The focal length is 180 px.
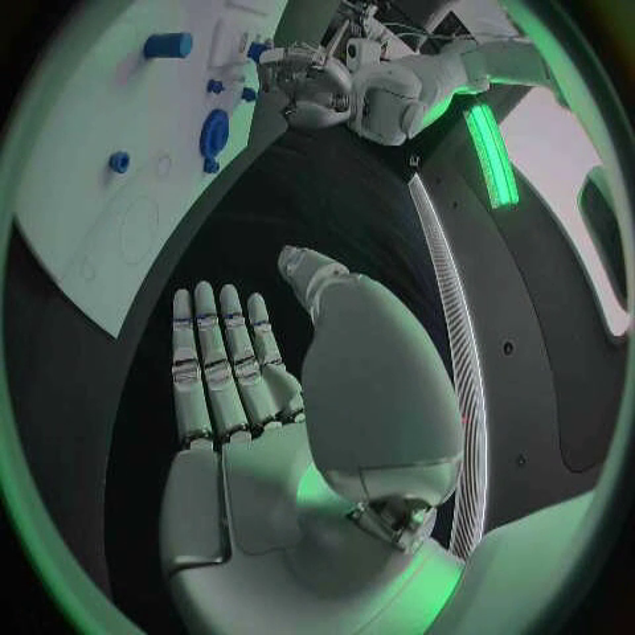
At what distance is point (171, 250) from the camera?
22.3cm

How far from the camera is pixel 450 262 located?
1.486 meters

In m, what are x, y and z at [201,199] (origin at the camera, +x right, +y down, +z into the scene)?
(-0.198, -0.169, 0.258)

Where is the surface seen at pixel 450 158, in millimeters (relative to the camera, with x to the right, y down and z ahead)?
(2045, -1888, 1769)

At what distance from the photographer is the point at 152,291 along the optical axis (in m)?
0.203

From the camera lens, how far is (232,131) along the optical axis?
0.757ft

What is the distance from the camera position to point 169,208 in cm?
17.2

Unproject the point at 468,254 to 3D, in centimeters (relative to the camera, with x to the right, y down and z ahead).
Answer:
(154.3, -49.4, 132.2)

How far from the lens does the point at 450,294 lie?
138.6 cm

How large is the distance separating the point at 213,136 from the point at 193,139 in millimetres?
31

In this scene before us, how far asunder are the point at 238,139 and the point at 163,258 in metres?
0.232

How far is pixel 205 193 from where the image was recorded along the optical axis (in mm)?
263

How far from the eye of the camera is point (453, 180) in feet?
5.519

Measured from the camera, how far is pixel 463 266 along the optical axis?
1354mm
